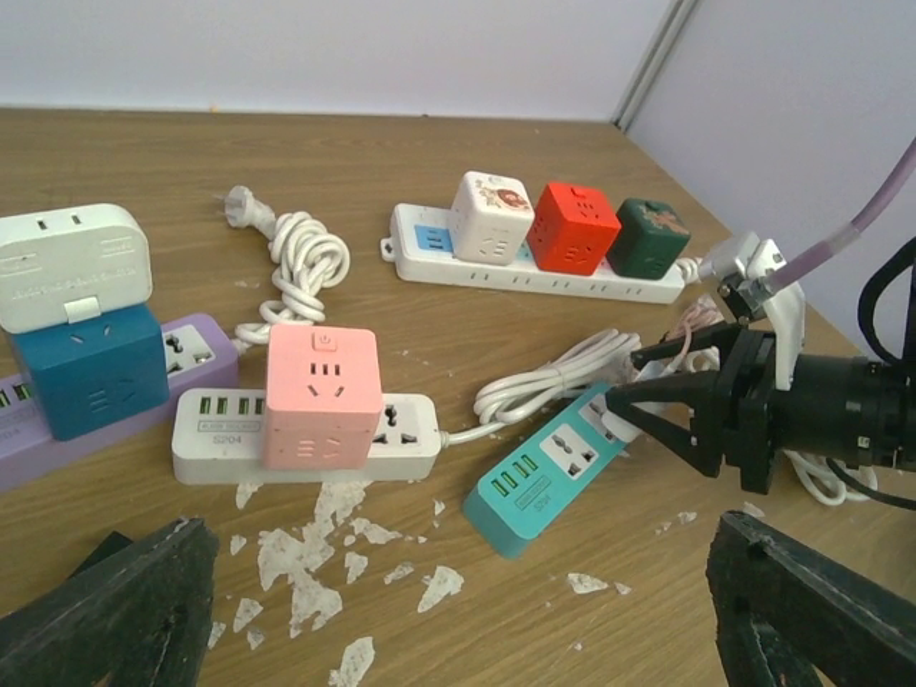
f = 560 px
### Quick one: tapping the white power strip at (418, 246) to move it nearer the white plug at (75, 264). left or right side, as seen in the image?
right

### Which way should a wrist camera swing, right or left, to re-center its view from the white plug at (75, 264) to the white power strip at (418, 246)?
right

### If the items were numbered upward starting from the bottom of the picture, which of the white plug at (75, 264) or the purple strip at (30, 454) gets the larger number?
the white plug

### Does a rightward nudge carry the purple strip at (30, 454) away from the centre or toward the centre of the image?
toward the centre

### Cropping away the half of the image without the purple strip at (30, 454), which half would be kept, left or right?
left

